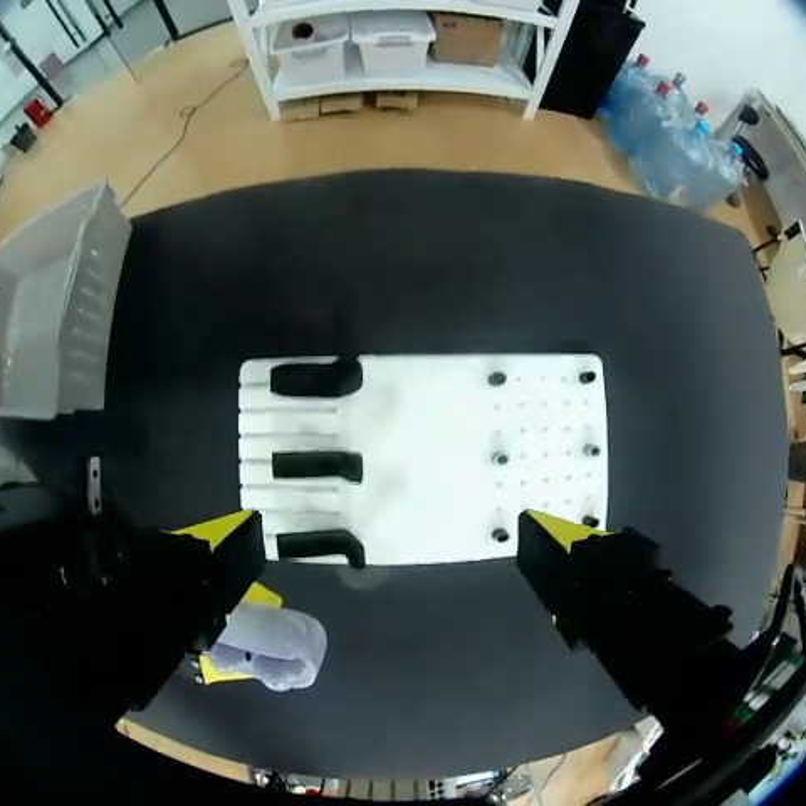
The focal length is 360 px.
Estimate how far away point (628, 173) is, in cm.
116.3
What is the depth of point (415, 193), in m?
0.290
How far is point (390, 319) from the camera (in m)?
0.274
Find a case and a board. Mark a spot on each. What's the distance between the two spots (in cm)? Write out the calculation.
Case: at (272, 645), depth ≈ 9.1 cm
Board: at (427, 422), depth ≈ 25.9 cm
Offset across the image ≈ 8.8 cm
Depth offset = 25.9 − 9.1 = 16.8 cm
Total distance = √(offset across the image² + depth offset²) = √(8.8² + 16.8²) = 19.0 cm
